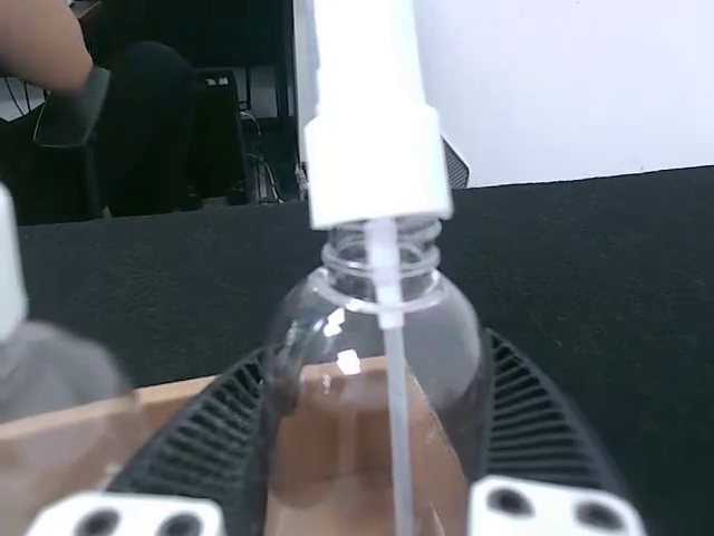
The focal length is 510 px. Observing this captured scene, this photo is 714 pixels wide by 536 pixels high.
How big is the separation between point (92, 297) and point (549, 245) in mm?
226

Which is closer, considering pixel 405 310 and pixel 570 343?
pixel 405 310

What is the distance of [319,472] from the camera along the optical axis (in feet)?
0.338

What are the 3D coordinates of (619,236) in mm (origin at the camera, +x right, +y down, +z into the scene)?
(145, -14, 275)

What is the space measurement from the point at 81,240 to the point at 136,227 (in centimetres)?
2.6

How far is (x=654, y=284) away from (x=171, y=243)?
0.786 feet

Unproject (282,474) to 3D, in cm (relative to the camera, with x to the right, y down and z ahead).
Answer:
(-1.4, 4.4, 10.5)

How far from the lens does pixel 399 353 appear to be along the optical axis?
0.323 feet

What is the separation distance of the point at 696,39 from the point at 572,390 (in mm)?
454

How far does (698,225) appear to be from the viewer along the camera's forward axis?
0.283 metres

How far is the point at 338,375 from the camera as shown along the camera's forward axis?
98 millimetres

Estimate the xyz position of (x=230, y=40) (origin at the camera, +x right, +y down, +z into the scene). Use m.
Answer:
(-0.331, -0.611, 1.401)

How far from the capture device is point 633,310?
23.4cm

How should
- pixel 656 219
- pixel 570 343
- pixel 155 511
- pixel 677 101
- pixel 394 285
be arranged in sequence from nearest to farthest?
pixel 155 511
pixel 394 285
pixel 570 343
pixel 656 219
pixel 677 101

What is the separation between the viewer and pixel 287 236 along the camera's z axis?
0.866 feet

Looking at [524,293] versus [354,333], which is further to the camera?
[524,293]

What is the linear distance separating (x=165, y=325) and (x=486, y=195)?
0.194 meters

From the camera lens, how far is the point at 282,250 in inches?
10.04

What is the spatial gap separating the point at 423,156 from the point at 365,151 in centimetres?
1.2

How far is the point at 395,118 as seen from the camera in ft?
0.312

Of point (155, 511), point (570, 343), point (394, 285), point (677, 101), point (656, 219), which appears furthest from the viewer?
point (677, 101)

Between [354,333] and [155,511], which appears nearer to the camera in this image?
[155,511]

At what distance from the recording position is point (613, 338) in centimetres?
22.1
